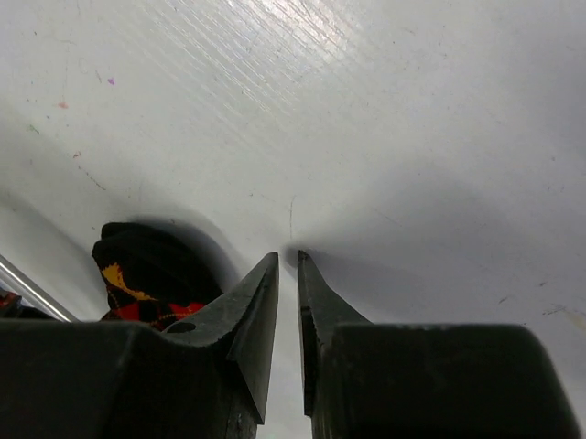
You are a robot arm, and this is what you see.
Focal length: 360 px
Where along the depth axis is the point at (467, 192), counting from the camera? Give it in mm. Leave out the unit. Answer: 101
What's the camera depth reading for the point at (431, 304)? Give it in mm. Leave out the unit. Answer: 130
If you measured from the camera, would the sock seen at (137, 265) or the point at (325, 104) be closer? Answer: point at (325, 104)
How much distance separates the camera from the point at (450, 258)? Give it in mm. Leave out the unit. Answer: 115
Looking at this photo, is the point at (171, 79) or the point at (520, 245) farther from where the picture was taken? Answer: point at (171, 79)
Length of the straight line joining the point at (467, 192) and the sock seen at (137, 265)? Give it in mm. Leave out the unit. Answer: 153
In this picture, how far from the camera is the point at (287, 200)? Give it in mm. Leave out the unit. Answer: 134
